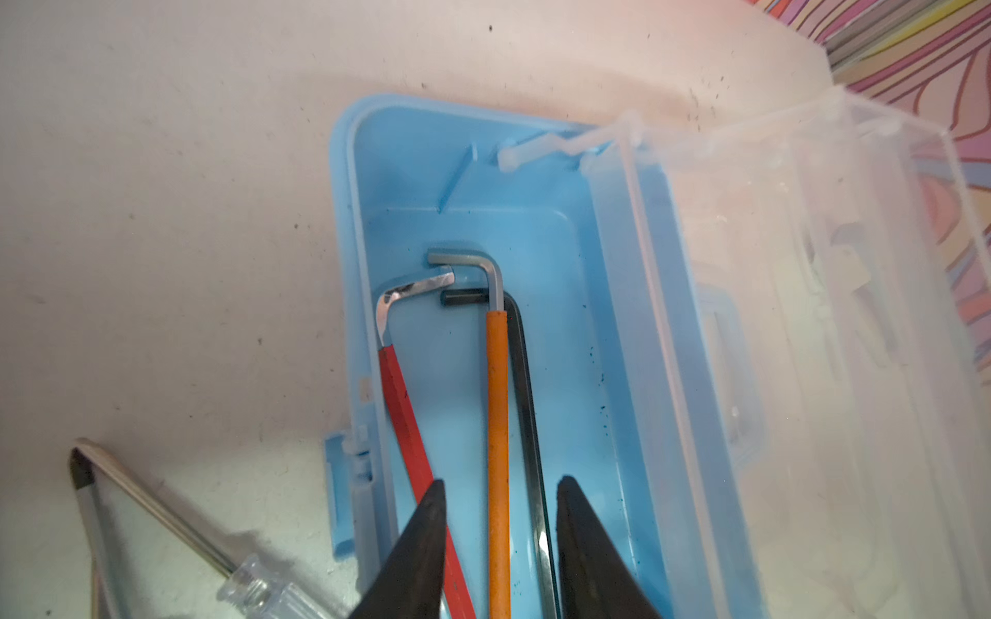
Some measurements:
Quick one: is the light-blue case @ [344, 214] right or left of the gripper in the frame?
(A) right
(B) left
Answer:
(B)
Along the camera's axes, how far is it from the red hex key @ [408, 408] to the light-blue case @ [344, 214] in each of left/right, up/down and forward/back?
(A) left by 0.7 centimeters, down by 7.2 centimeters, back by 5.3 centimeters
(B) left by 0.7 centimeters, up by 7.2 centimeters, back by 5.3 centimeters
Answer:
(B)
